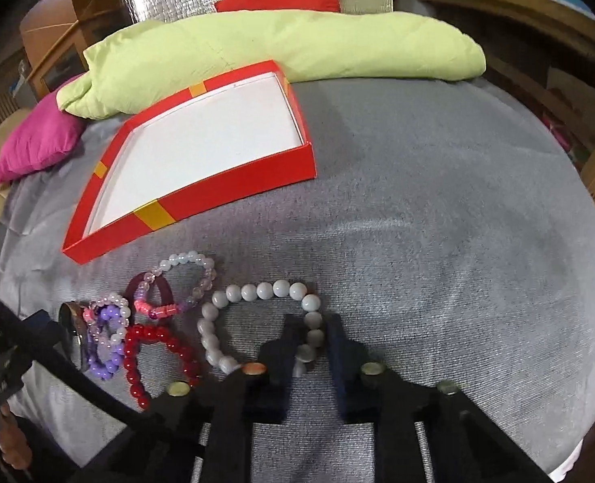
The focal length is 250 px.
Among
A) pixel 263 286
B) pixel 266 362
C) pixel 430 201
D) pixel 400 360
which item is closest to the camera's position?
pixel 266 362

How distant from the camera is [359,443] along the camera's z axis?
9.0 centimetres

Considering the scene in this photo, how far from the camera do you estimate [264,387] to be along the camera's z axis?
0.238ft

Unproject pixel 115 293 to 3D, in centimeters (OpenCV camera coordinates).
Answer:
(-13.6, 3.6, 14.5)

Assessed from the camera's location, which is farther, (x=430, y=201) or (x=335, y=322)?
(x=430, y=201)

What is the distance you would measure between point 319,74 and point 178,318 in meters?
0.355

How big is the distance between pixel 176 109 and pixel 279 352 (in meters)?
0.395

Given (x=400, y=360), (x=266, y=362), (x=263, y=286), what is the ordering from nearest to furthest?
(x=266, y=362) → (x=400, y=360) → (x=263, y=286)

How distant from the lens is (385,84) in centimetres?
29.0

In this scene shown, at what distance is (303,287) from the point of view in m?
0.135

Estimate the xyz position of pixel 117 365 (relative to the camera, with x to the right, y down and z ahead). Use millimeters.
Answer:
(-128, 84, 123)

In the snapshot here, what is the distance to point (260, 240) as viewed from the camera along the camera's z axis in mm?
161

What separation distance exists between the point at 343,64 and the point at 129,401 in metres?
0.442

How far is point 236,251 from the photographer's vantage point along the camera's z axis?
0.524 ft

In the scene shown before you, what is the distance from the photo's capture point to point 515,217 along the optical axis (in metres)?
0.142

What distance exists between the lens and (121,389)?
117 millimetres

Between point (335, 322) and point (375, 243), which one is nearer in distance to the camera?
point (335, 322)

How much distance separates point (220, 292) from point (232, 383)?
78mm

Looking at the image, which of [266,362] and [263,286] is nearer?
[266,362]

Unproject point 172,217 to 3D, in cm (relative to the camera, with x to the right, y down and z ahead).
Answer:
(-9.9, -2.0, 17.8)

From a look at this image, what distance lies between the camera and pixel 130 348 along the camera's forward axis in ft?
0.399

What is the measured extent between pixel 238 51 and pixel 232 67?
0.096 ft

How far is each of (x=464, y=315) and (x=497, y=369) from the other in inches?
1.62
